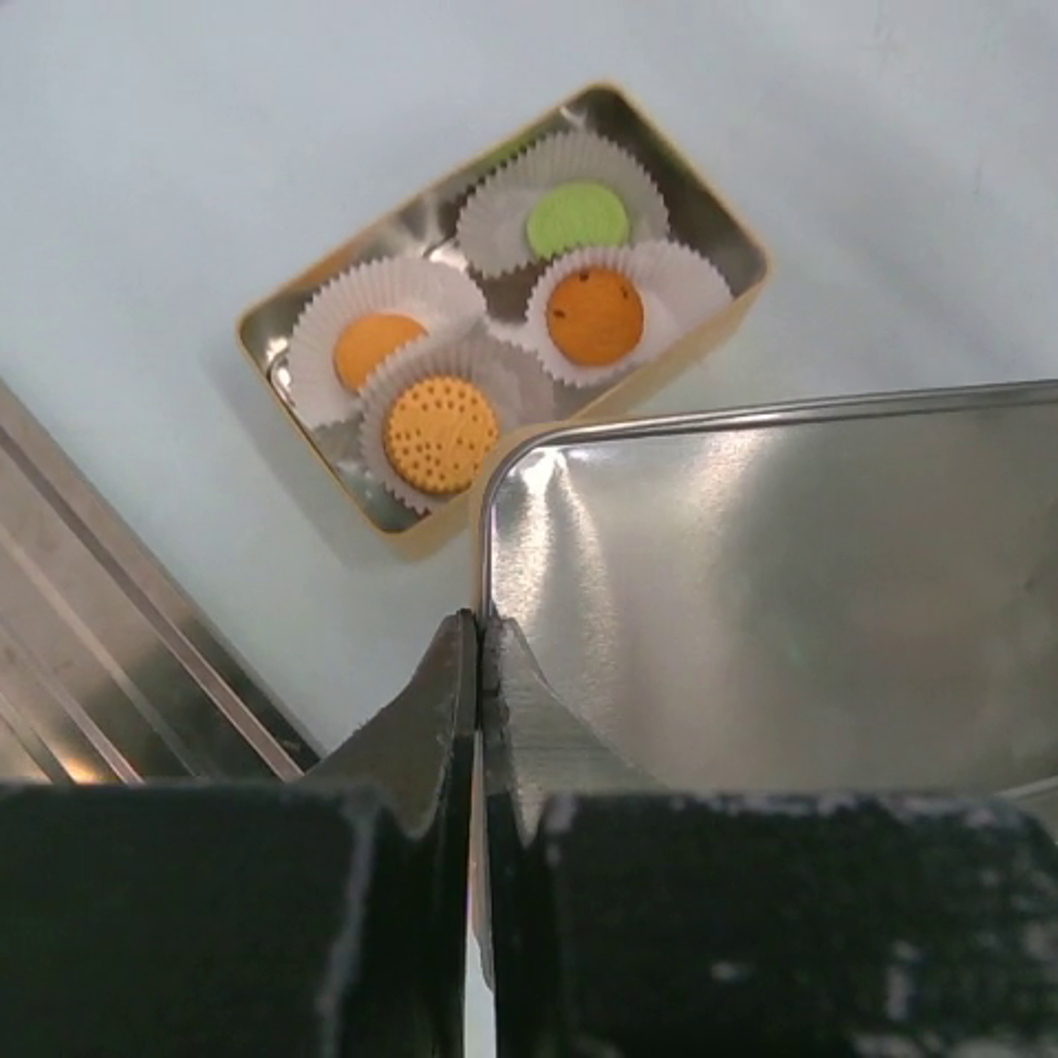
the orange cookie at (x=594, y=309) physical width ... 42 millimeters
